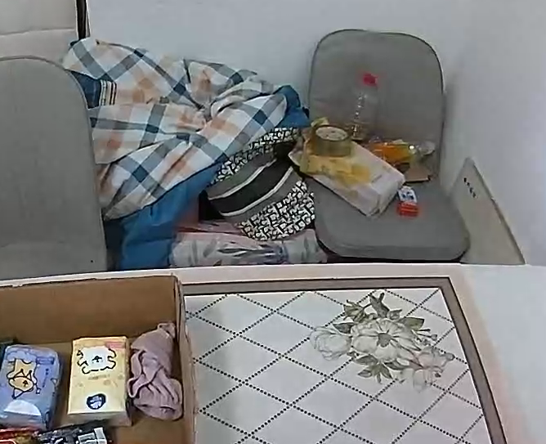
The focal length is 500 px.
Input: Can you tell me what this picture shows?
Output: It shows a table with an open box of small items on it, and grey chairs and a heap of fabric behind it.
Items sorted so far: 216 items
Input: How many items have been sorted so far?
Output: So far, 216 items have been sorted.
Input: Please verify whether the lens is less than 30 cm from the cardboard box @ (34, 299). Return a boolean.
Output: False
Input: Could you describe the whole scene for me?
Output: A table with a diamond-patterned, flowered top fills the foreground, with an open cardboard box holding small packets and a bunched-up cloth at the left. Behind it, a grey chair holds a bottle, a roll of tape and some packages. A pile of plaid and patterned fabrics lies beside it, near a pale wall.
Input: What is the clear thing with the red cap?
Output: It is a transparent plastic bottle.
